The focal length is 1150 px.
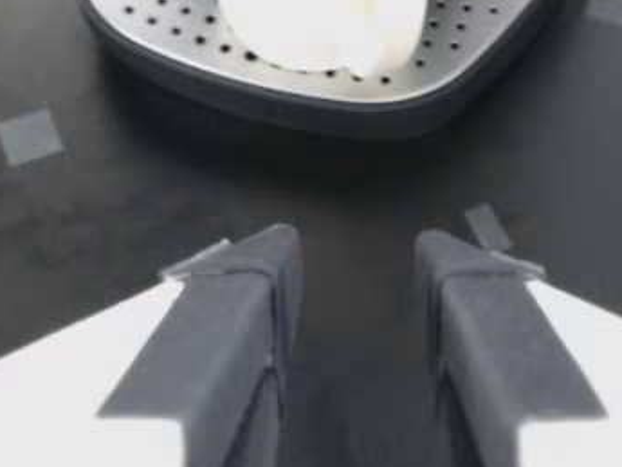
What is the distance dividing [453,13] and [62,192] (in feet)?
0.480

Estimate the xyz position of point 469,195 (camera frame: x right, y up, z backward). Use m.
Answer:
(0.055, 0.013, -0.396)

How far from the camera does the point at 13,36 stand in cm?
42.5

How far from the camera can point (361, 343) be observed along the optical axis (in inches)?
14.48

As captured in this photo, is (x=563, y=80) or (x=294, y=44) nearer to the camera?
(x=294, y=44)

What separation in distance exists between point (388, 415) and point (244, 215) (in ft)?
0.280

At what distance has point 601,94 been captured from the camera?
418 mm

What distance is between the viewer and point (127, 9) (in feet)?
1.284

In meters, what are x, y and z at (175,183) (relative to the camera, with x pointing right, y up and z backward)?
(-0.046, 0.017, -0.396)

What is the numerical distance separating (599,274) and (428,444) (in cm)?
8.5

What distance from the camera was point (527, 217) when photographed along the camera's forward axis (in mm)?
392

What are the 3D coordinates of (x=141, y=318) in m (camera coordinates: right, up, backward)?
(-0.013, -0.007, -0.091)

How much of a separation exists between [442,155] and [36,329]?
0.150 m

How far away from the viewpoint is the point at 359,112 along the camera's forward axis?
14.81 inches

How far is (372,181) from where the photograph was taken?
0.398 metres

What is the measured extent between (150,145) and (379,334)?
106 mm

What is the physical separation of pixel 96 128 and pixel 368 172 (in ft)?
0.316

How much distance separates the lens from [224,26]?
1.270 feet

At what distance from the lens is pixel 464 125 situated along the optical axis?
41.1 centimetres
